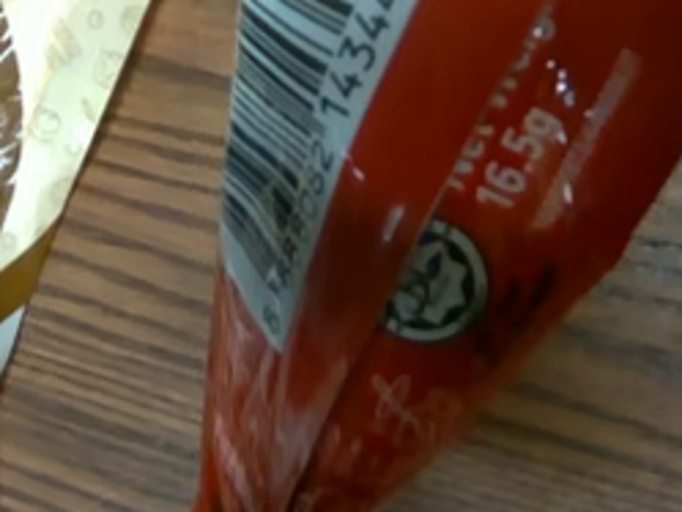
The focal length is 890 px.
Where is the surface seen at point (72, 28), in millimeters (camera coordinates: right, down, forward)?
(-42, -35, 136)

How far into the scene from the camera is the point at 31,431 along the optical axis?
0.148m

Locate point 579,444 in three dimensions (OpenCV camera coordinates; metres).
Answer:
(0.034, 0.028, 0.133)

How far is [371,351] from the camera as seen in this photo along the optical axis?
0.065m

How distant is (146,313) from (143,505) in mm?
32

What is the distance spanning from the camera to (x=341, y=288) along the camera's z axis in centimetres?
6.6

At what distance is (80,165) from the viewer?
0.146 m

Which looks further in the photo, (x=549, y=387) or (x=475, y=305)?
(x=549, y=387)

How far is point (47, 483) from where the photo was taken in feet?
0.485

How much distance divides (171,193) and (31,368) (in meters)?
0.039

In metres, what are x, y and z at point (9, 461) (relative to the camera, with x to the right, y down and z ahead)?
(-0.057, 0.035, 0.149)

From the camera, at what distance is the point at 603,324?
13.2 centimetres

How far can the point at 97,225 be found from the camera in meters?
0.146

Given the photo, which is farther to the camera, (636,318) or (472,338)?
(636,318)

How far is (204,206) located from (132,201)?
0.041ft

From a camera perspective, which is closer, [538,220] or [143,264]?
[538,220]

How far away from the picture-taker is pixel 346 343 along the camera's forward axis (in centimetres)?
6.6

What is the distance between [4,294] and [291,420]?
0.296ft

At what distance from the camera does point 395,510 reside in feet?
0.452
